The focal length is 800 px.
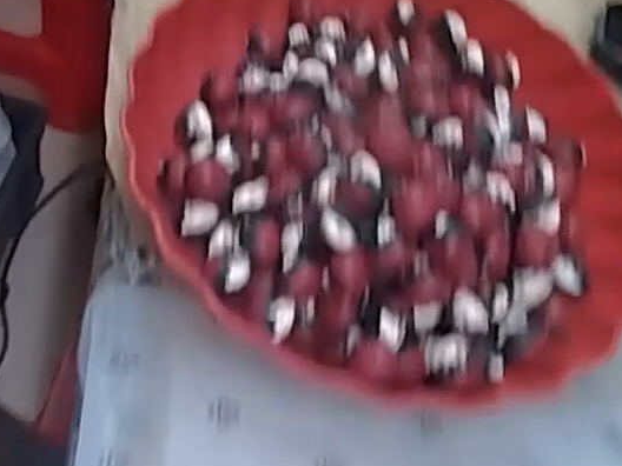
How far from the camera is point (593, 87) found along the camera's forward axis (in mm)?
413

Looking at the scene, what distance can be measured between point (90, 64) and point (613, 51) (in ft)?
2.668

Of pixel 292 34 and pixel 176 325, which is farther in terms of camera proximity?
pixel 292 34

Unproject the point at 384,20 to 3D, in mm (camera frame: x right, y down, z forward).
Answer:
(41, -122, 446)

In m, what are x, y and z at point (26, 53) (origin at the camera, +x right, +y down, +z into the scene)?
(-0.413, -0.259, 1.094)

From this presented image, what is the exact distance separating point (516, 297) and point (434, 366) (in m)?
0.054

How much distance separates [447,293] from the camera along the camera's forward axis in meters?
0.333

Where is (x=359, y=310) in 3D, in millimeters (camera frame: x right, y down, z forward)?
(18, 29, 332)

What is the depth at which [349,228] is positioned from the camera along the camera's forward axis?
318 mm

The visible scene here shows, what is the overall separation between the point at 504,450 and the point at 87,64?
35.79 inches

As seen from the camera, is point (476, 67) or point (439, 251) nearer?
point (439, 251)

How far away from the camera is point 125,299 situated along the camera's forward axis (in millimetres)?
343

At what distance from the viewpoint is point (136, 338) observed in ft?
1.102

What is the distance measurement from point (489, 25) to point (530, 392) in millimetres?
197

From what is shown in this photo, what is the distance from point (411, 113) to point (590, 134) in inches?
4.55

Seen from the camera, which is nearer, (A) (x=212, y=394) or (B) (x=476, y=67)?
(A) (x=212, y=394)

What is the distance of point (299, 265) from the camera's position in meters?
0.322

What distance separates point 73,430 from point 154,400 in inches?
1.32

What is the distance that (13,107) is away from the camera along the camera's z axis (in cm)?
98.3

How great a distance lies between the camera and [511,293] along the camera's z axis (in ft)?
1.176

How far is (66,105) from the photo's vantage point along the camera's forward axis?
3.771 ft
